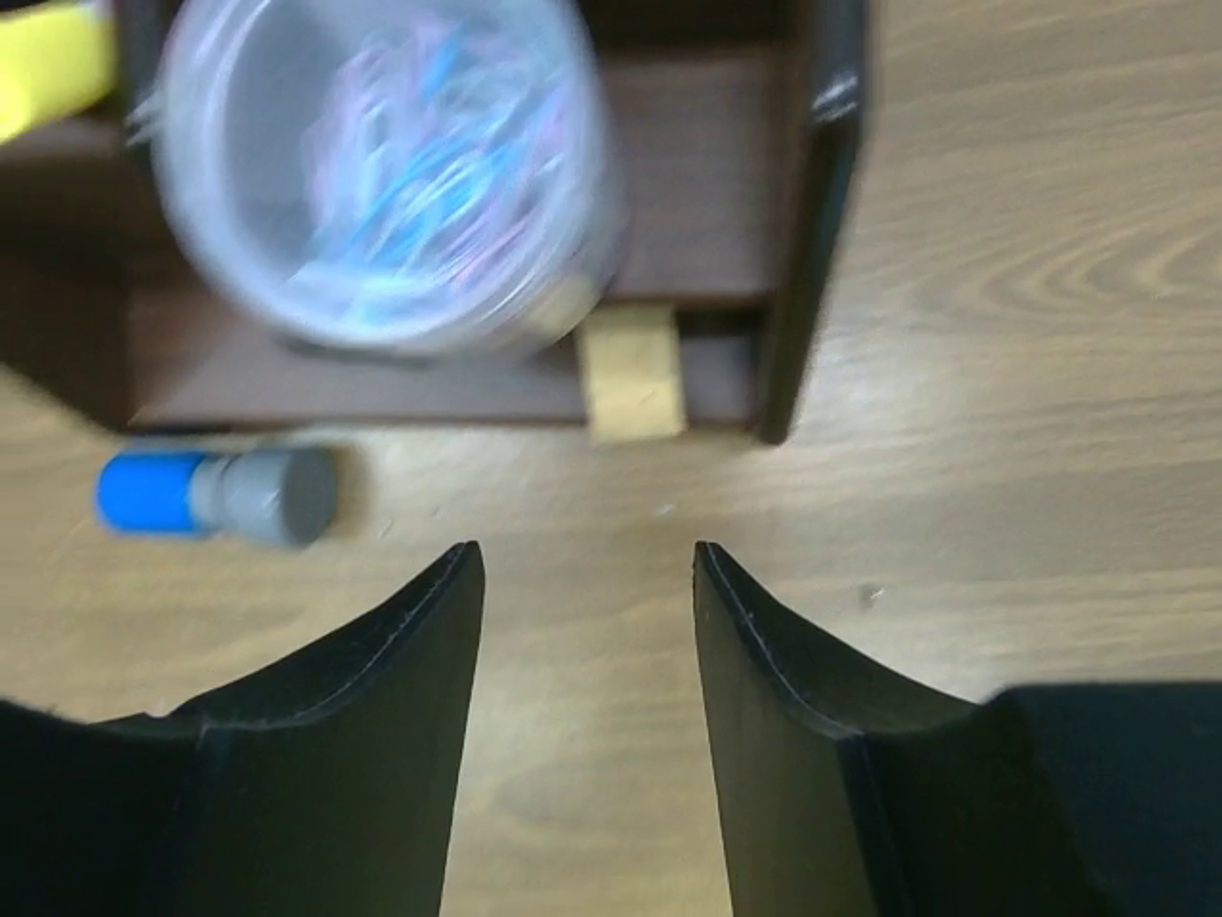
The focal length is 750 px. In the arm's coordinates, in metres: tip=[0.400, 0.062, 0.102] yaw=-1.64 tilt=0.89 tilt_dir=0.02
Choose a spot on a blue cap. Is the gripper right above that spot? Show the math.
Blue cap: at (142, 486)
Going straight down, the gripper lands at: (629, 527)
Gap right in the picture ≈ -0.145 m
Gap up in the picture ≈ 0.015 m
Picture right, in the arm's axes = (cos(yaw), sin(yaw)) = (cos(-1.64), sin(-1.64)) = (-0.069, -0.998)
Picture up, in the arm's axes = (-sin(yaw), cos(yaw)) = (0.998, -0.069)
Move = gap right × picture right + gap up × picture up = -0.145 × (-0.069, -0.998) + 0.015 × (0.998, -0.069) = (0.025, 0.144) m
Target = tip + move = (0.400, 0.062) + (0.025, 0.144) = (0.425, 0.206) m
Length of the move = √(0.025² + 0.144²) = 0.146 m
Lined up (within 0.02 m)? 0.146 ≥ 0.02, so no
